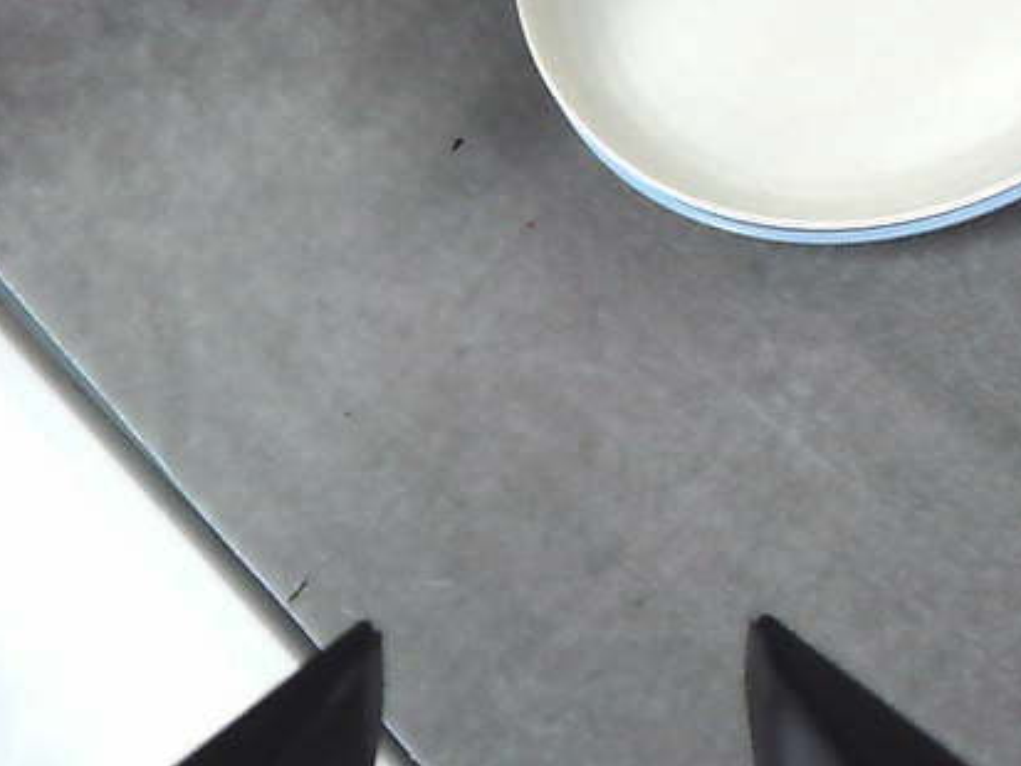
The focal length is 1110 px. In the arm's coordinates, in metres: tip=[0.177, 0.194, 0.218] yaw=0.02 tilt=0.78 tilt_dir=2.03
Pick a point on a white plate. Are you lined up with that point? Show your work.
White plate: at (873, 1)
Spot straight below the gripper: (839, 719)
Gap right in the image ≈ 0.026 m
Gap up in the image ≈ 0.204 m
Image right, in the arm's axes = (cos(yaw), sin(yaw)) = (cos(0.02), sin(0.02)) = (1.000, 0.020)
Image up, in the arm's axes = (-sin(yaw), cos(yaw)) = (-0.020, 1.000)
Move = gap right * image right + gap up * image up = 0.026 * (1.000, 0.020) + 0.204 * (-0.020, 1.000) = (0.022, 0.205) m
Goal = tip + move = (0.177, 0.194) + (0.022, 0.205) = (0.199, 0.399) m
Distance to move = sqrt(0.022^2 + 0.205^2) = 0.206 m
Lined up (within 0.02 m)? 0.206 >= 0.02, so no
